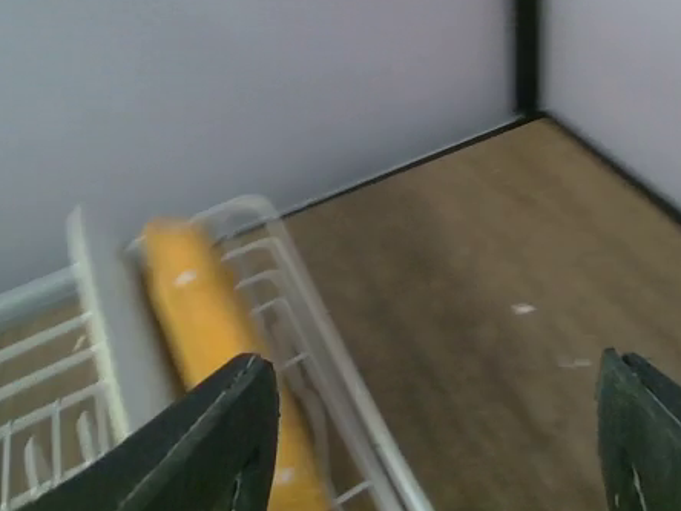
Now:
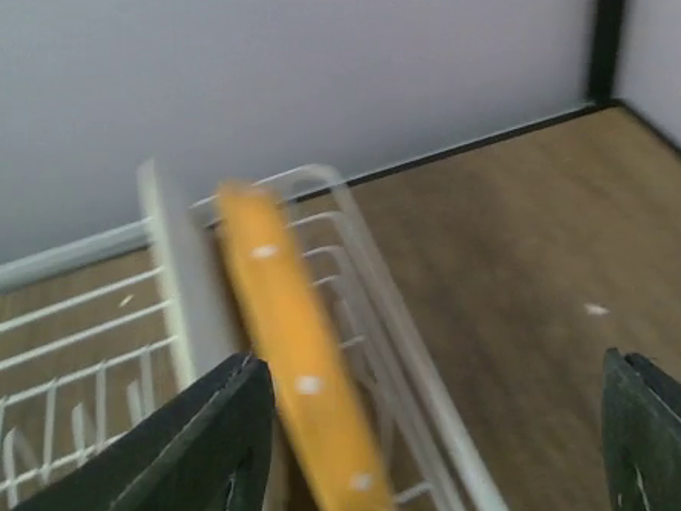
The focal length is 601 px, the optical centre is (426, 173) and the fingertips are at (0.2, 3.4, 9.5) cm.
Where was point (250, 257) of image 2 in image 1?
[173, 288]
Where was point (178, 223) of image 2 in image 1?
[104, 266]
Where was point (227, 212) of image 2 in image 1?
[150, 249]
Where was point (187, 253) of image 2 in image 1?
[114, 295]
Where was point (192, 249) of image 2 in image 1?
[119, 290]
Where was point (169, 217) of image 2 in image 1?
[95, 261]
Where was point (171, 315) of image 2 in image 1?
[101, 358]
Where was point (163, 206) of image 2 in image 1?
[89, 251]
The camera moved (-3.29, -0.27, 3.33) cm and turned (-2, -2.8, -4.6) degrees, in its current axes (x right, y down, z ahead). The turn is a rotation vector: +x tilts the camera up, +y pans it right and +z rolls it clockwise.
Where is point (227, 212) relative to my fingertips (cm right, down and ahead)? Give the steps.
Match in image 1: (150, 249)
Lens distortion: small
Corrected for the turn = (150, 249) rotated by (2, 2.8, 4.6) degrees = (181, 206)
Disparity in x = 181 − 227 = -46 px
Pixels from centre = 181 − 426 = -245 px
Depth = (focal length × move right − pixels from centre × move ahead) / disparity = (601 × (-3.29) − (-245) × 3.33) / (-46) = (-1977.29 − (-815.85)) / (-46) = -1161.44 / (-46) = 25.2 cm
Right of the camera = (x − centre x) × depth / focal length = (227 − 426) × 25.2 / 601 = -8.3 cm
Down from the camera = (y − centre y) × depth / focal length = (212 − 173) × 25.2 / 601 = 1.6 cm
From the fingertips = (right, down, depth) − fingertips = (-8.3, 1.6, 25.2) − (0.2, 3.4, 9.5) = (-8.5, -1.8, 15.7) cm
If I closed now, would that point be between the fingertips? no
